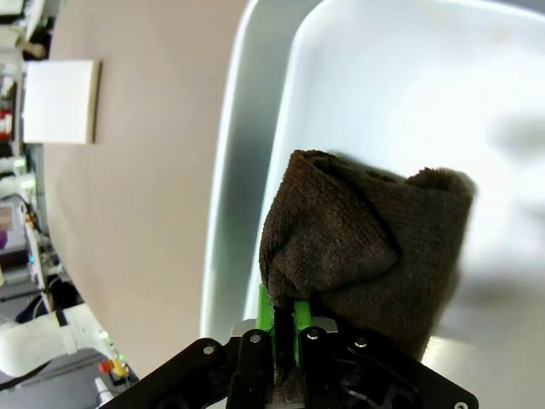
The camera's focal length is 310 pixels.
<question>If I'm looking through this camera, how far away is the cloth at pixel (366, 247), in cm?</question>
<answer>Around 10.8 cm.</answer>
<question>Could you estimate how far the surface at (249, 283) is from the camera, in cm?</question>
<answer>18.7 cm from the camera.</answer>
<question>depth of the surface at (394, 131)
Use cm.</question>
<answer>The surface at (394, 131) sits about 11.9 cm away.</answer>
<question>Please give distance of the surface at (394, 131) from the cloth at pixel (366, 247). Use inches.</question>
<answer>Roughly 2.0 in in a straight line.</answer>
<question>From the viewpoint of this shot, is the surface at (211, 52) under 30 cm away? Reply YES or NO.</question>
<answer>YES</answer>
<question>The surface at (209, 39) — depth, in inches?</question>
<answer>7.3 in.</answer>
